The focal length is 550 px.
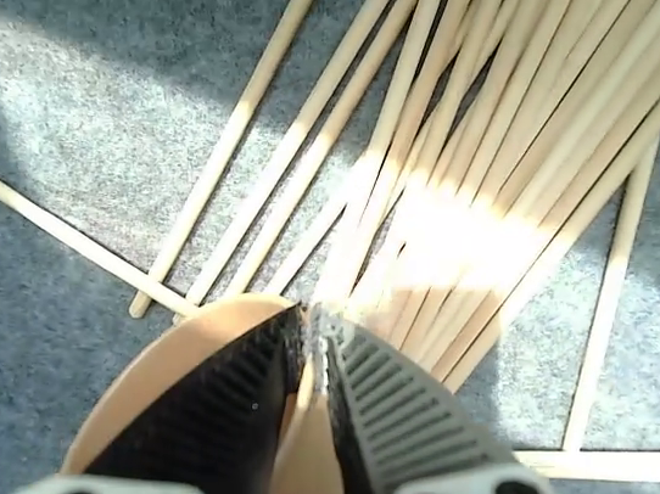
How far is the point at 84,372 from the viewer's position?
0.744 ft

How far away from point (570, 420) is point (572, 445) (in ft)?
0.036

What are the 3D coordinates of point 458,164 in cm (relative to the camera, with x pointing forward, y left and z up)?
(19.1, -4.5, 2.9)

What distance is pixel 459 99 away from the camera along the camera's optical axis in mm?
186

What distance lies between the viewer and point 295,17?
0.188 meters

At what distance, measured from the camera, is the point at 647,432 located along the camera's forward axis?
0.202 m

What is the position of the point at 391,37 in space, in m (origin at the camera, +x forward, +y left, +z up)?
(0.184, -0.021, 0.070)

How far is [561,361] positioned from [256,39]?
158mm

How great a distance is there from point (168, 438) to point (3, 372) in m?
0.180

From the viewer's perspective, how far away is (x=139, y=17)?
0.193 meters

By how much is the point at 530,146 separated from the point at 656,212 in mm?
50

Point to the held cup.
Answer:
(189,346)

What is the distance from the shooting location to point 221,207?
203 mm

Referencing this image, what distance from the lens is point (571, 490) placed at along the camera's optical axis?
0.693ft

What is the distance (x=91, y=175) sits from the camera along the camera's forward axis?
0.204 meters
